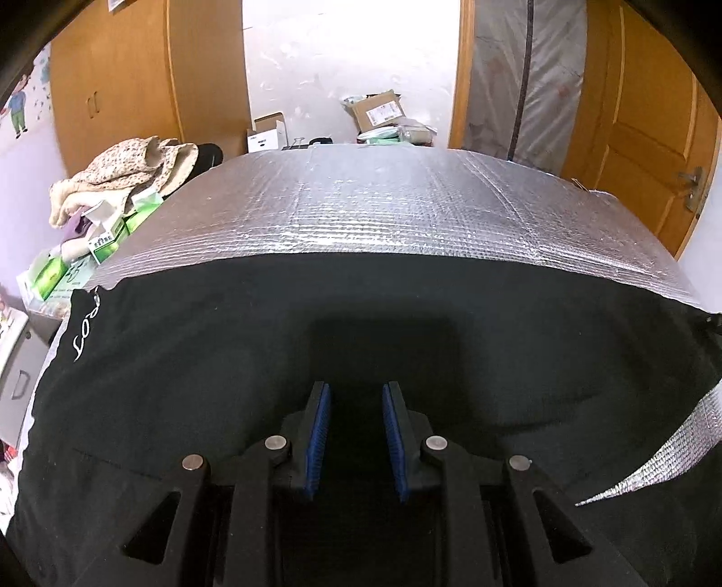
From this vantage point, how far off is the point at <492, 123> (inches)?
The point at <492, 123> sits about 44.0 inches away.
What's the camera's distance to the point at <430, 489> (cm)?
The camera is 6.4 centimeters from the point at <430, 489>.
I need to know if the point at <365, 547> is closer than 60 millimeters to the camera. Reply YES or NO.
NO
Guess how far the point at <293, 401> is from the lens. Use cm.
Somewhere near 12.1 centimeters.
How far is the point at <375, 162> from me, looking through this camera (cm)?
It's about 33.1 centimeters away.
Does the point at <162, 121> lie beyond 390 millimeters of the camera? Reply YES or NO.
YES
